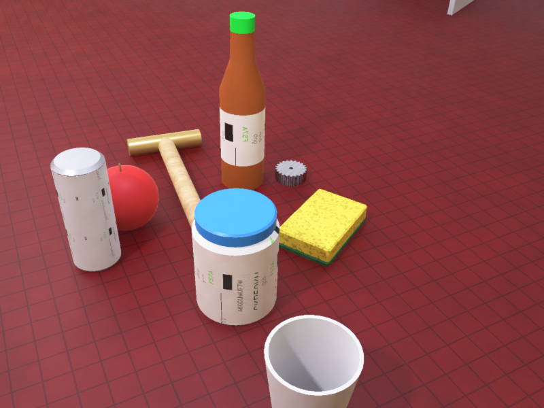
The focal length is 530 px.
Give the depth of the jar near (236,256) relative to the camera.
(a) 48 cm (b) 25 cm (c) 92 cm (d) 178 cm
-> a
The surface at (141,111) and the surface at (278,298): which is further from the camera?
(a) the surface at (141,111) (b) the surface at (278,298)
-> a
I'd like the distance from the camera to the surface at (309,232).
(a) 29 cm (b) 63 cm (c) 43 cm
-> b
